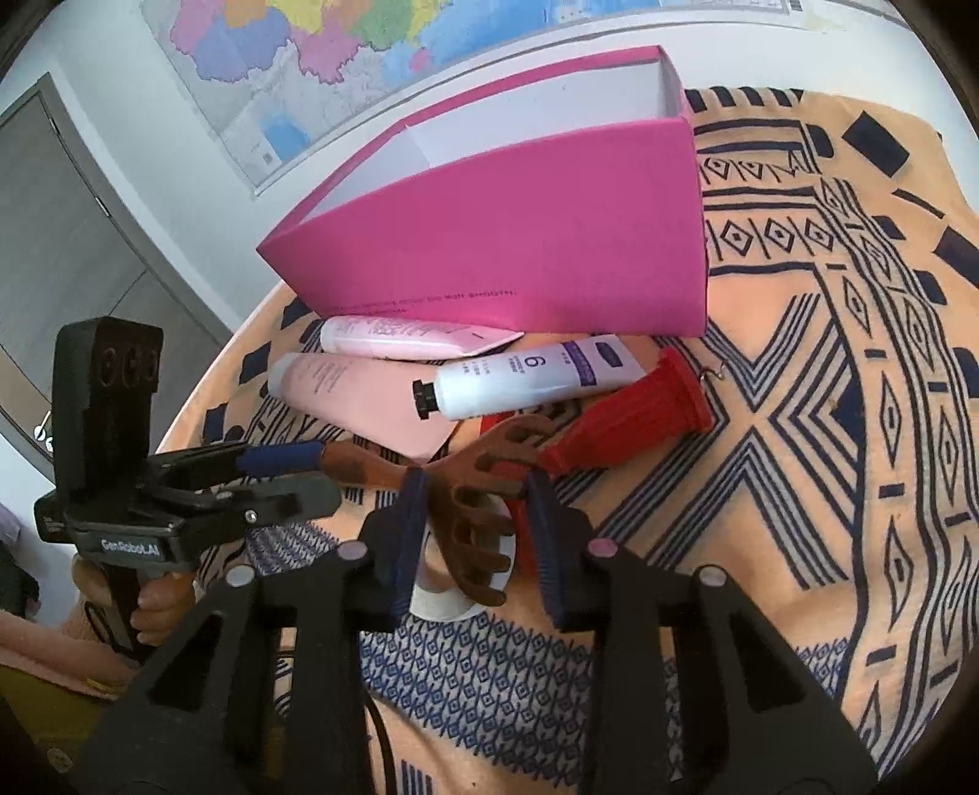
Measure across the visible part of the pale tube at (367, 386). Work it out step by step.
True size ~ 4.5 cm
Opposite edges: (348, 430), (379, 360)
Size in pixels = sqrt((379 - 348)**2 + (430 - 360)**2) = 77 px
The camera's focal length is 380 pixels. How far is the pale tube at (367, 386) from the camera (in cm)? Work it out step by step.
Distance from the camera = focal length * true size / size in pixels = 380 * 4.5 / 77 = 22.2 cm
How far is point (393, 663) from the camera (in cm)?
12.0
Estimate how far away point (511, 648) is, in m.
0.11
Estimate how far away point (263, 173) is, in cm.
56.3
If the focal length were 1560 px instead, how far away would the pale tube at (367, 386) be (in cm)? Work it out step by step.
Distance from the camera = focal length * true size / size in pixels = 1560 * 4.5 / 77 = 91.2 cm
